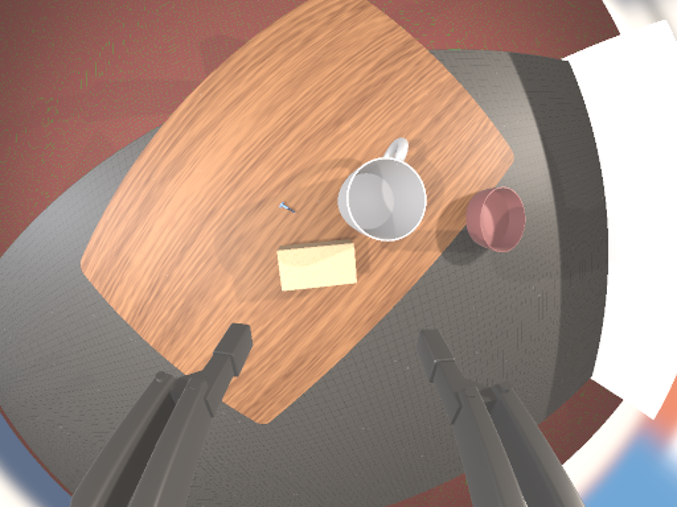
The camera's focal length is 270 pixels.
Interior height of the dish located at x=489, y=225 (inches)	1.2
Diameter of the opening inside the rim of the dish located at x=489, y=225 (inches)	3.2
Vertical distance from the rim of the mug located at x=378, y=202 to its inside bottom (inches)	2.9
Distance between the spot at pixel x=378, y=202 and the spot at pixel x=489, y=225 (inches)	6.5
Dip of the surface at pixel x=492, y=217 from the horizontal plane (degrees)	0
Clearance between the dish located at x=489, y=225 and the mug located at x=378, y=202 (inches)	3.9
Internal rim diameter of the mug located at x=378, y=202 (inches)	2.7
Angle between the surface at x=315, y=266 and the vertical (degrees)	90
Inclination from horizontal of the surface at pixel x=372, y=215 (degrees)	0
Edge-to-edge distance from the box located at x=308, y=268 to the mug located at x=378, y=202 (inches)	0.5
